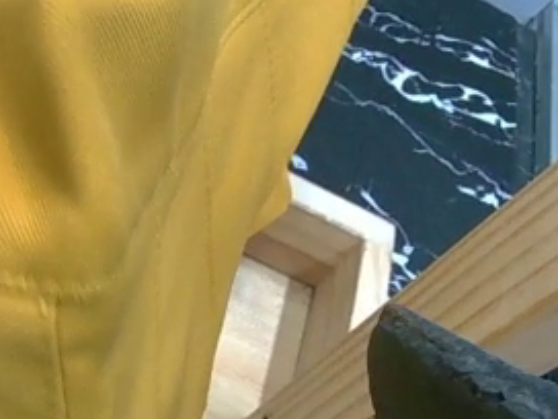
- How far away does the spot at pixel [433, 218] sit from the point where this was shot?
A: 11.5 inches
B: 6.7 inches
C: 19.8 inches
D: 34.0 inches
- C
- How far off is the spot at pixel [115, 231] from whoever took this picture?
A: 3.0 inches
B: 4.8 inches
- B
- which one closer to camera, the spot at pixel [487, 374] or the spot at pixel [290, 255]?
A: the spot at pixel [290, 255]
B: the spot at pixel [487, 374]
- B
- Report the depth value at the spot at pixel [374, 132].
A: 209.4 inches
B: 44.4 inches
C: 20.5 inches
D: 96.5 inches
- C
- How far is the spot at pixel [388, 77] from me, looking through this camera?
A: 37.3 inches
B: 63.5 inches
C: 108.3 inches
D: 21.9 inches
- D
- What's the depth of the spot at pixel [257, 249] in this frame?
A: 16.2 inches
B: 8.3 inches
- A
